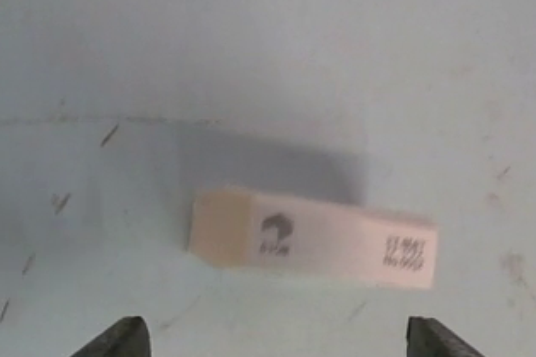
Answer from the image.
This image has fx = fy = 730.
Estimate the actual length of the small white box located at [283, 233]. Approx. 0.060 m.
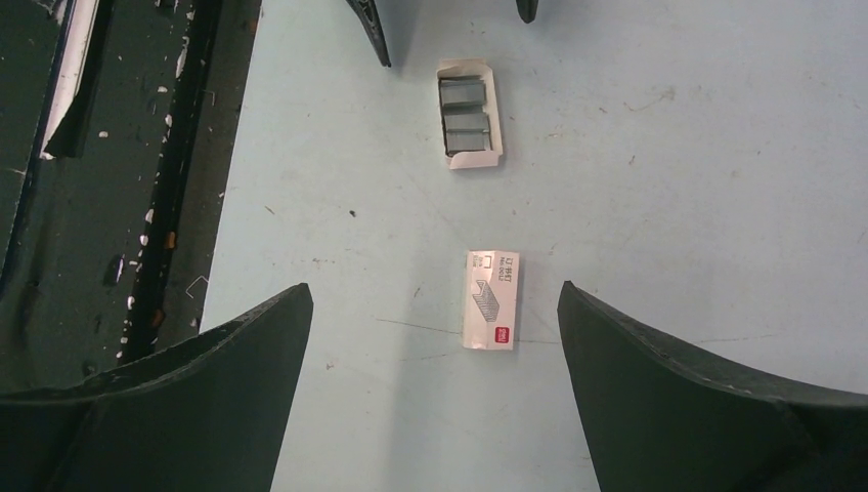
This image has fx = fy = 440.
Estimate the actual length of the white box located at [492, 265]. Approx. 0.053 m.
